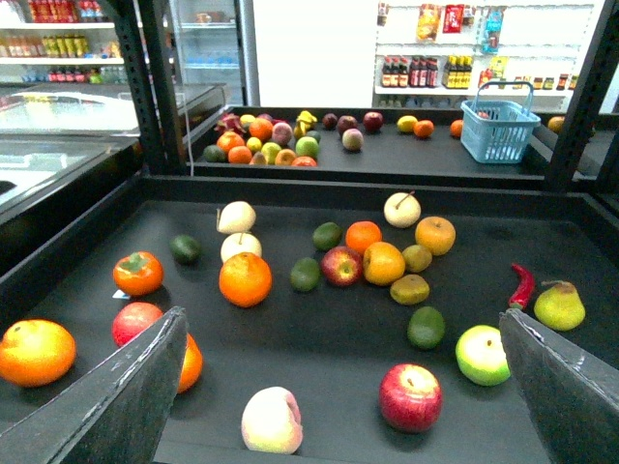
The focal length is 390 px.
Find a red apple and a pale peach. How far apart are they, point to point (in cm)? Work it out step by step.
Red apple: at (411, 396), depth ≈ 49.0 cm
Pale peach: at (272, 420), depth ≈ 46.0 cm
Difference in the image plane ≈ 17.6 cm
Depth difference = 49.0 - 46.0 = 3.0 cm
Straight-line distance = sqrt(difference in the image plane^2 + depth difference^2) = sqrt(17.6^2 + 3.0^2) = 17.9 cm
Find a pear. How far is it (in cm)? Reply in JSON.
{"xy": [560, 305], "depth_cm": 67.0}
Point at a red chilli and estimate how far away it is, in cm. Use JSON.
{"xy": [522, 284], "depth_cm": 77.5}
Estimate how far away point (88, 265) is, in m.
0.837
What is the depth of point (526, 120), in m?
1.363
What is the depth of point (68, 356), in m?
0.577
